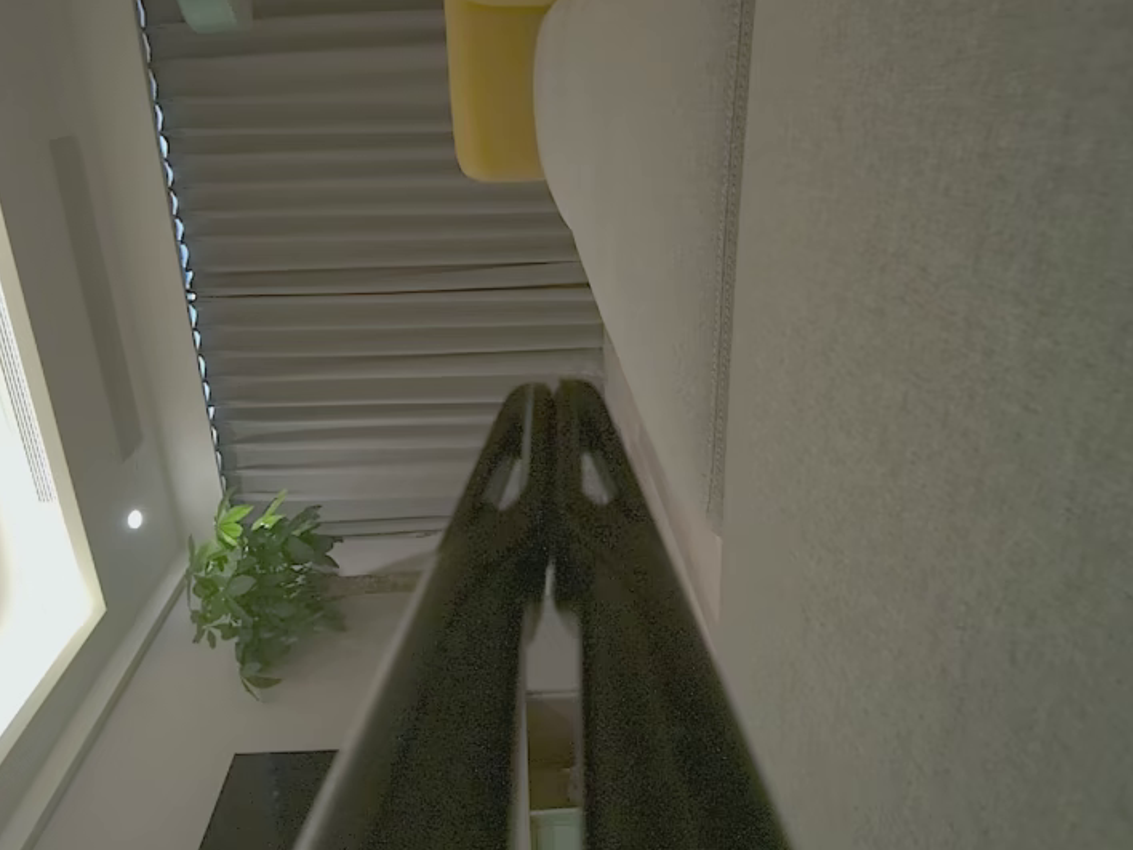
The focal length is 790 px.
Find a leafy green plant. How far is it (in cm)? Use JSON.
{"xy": [263, 570], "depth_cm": 338.0}
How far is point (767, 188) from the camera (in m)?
0.34
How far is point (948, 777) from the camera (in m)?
0.20
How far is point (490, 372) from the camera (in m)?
4.04
